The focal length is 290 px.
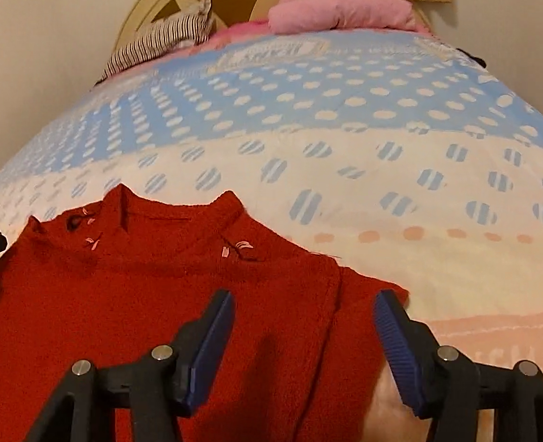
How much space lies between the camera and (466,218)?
7.92 inches

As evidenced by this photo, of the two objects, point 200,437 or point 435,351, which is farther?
point 200,437

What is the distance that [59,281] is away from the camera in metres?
0.232

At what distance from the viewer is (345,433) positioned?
0.114 m

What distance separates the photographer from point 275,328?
0.552 feet

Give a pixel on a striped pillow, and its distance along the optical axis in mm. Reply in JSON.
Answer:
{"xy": [162, 34], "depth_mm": 1269}

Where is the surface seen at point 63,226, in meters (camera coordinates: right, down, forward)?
(-0.271, 0.008, 0.310)

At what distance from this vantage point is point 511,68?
1178mm

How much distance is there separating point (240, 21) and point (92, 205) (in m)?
1.571

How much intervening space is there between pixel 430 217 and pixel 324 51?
63.9 centimetres

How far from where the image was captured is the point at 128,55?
1.320m

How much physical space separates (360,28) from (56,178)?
1.065 metres

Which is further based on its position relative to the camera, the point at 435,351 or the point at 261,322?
the point at 261,322

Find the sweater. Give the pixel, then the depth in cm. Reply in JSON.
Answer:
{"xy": [147, 301], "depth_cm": 20.1}

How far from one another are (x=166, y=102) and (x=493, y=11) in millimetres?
1807

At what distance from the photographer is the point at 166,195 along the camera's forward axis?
30.8cm

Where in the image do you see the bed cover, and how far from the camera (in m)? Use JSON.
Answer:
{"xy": [442, 158], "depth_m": 0.263}

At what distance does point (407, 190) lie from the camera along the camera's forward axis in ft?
0.778

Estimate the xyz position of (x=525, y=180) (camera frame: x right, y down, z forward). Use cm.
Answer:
(25.9, -4.3, 21.7)

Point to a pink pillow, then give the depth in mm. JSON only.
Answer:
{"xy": [343, 11], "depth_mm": 871}
